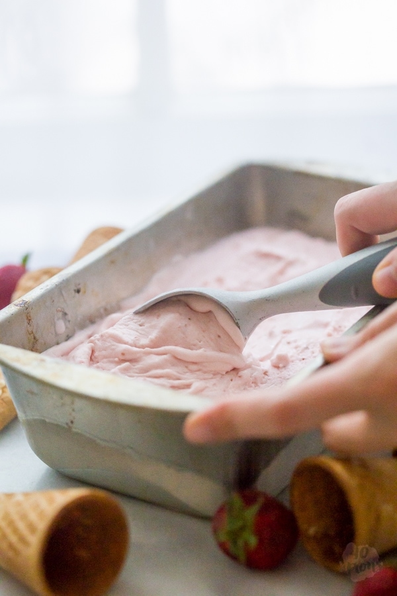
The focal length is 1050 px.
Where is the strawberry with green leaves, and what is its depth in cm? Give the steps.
Position in the image: (255, 529)
Endpoints: (218, 509), (292, 548)
Size in the image = √((292 − 218)² + (548 − 509)²) = 84 px
True size ≈ 3.3 cm
Distance from the camera = focal length × true size / size in the image = 1050 × 3.3 / 84 = 41.2 cm
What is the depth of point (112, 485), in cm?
46.2
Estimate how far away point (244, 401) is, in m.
0.381
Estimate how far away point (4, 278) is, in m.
0.609
